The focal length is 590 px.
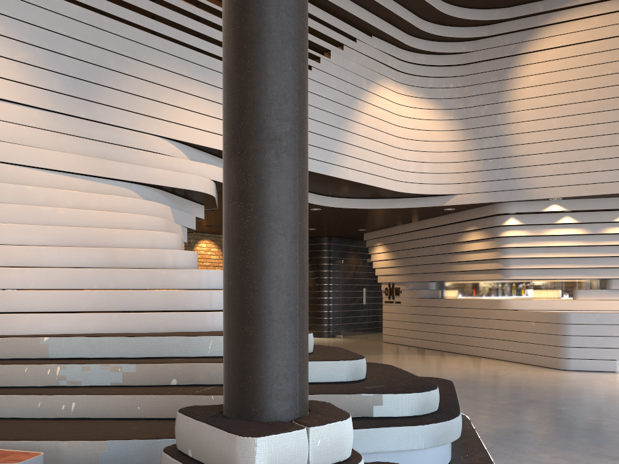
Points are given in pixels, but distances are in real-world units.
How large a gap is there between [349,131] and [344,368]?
5.25 meters

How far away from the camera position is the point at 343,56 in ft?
29.3

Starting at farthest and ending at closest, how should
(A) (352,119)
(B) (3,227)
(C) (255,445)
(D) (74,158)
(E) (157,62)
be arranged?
(A) (352,119) → (E) (157,62) → (D) (74,158) → (B) (3,227) → (C) (255,445)

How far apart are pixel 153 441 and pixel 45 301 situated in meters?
1.82

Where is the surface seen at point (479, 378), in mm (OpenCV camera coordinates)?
(2406, 2075, 8162)

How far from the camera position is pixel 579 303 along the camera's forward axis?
1007 cm

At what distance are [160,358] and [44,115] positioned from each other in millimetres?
2565

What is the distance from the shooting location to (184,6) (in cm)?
669

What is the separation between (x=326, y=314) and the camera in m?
15.4

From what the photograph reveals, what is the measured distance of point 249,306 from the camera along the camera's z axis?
239cm

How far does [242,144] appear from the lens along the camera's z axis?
2.46 metres

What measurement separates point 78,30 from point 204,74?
4.93 feet

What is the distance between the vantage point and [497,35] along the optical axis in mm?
10018

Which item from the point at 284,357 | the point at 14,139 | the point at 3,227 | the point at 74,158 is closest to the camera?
the point at 284,357

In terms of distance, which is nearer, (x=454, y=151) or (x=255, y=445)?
(x=255, y=445)

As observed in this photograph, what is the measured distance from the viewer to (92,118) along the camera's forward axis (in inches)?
225

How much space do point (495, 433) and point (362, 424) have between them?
1.85m

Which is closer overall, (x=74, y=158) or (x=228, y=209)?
(x=228, y=209)

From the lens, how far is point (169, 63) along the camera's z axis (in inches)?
254

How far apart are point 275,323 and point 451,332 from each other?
9.93 meters

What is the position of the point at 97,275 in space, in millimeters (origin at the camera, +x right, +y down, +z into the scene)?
(-1739, 353, 4758)

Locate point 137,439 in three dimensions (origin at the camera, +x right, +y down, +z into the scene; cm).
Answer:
(-102, 123, 335)

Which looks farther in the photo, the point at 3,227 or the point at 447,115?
the point at 447,115
